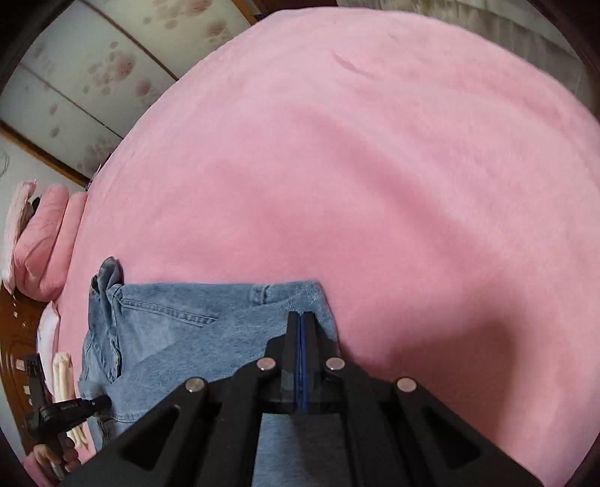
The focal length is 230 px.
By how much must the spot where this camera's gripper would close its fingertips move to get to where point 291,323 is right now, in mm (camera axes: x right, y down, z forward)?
(-4, -5, -23)

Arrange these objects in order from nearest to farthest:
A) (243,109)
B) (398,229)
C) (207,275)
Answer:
(398,229)
(207,275)
(243,109)

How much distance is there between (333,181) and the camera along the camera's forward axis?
5.47 inches

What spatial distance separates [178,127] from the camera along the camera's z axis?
33.2 centimetres

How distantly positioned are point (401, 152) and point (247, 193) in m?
0.117

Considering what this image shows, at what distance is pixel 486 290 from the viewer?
81mm

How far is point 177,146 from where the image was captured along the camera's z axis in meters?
0.295

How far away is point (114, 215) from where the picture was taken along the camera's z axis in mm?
367

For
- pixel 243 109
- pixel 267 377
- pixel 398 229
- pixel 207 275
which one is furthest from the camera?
pixel 243 109

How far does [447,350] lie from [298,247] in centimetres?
9.8

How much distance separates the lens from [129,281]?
0.769 ft

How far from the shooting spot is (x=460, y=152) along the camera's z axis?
104 millimetres

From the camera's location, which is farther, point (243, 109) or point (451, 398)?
point (243, 109)

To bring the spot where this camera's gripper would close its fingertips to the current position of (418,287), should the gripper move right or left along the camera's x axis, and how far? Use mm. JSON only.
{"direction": "right", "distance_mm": 56}

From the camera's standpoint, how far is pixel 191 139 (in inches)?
10.90

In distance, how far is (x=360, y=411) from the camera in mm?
54

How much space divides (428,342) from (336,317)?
0.157 ft

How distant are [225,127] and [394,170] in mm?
214

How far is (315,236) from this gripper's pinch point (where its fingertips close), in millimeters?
49

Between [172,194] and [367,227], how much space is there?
231mm

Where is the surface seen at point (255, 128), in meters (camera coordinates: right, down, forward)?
(-0.043, -0.130, 0.206)

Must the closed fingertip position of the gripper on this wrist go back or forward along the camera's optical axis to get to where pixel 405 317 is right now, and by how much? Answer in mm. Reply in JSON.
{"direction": "back", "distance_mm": 33}

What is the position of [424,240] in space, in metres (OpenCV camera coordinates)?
(0.063, -0.008, 0.102)

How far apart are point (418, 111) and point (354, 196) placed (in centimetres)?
9.0

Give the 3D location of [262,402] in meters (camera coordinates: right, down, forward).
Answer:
(-0.012, 0.049, 0.066)

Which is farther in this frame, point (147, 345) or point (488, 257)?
point (147, 345)
